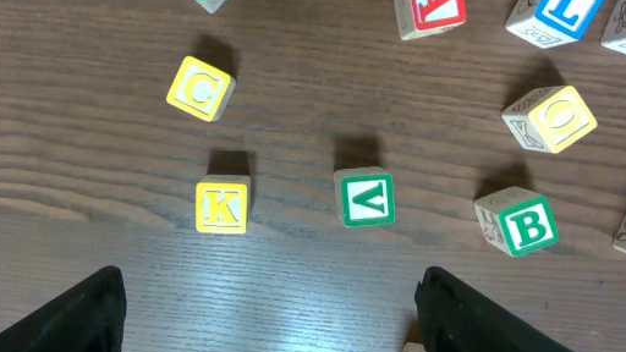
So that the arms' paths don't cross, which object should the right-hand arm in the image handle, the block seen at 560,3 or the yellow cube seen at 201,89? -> the block
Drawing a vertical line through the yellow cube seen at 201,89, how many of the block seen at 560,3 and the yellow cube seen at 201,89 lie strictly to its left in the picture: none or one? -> none
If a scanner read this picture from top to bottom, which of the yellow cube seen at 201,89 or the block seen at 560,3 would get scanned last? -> the yellow cube
